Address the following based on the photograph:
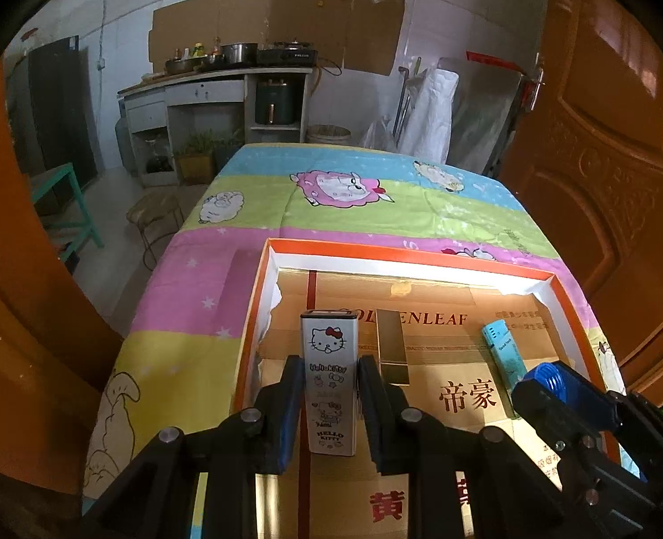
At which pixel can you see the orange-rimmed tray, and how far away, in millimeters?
(406, 260), 221 millimeters

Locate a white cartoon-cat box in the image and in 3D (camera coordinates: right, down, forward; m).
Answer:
[330, 360], at (-0.001, 0.039, 0.114)

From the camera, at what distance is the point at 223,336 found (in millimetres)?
177

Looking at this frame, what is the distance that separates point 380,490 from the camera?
0.12m

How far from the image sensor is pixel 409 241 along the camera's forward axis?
0.28 meters

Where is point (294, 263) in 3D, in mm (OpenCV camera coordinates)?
(-30, -5, 223)

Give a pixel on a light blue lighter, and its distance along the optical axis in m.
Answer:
(504, 353), 0.170 m

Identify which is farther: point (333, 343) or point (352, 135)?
point (352, 135)

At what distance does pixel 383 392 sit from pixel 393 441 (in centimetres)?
2.2

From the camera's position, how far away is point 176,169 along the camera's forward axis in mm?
1478

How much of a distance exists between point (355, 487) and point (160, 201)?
1.18 m

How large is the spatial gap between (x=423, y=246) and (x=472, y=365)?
13.9 centimetres

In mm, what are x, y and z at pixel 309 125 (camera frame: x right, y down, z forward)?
(-151, -1016, 1720)

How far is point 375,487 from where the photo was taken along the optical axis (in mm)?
116

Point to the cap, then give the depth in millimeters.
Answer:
(549,380), 95 millimeters

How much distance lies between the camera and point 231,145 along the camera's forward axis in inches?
58.83

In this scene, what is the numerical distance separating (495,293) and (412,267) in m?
0.10

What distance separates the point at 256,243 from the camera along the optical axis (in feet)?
0.82

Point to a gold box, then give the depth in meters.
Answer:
(392, 354), 0.155 meters

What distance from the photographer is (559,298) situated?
21.4 centimetres

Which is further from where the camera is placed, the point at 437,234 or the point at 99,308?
the point at 99,308

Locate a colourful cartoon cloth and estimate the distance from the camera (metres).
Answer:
(344, 195), 0.333 metres

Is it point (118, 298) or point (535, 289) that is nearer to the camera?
point (535, 289)
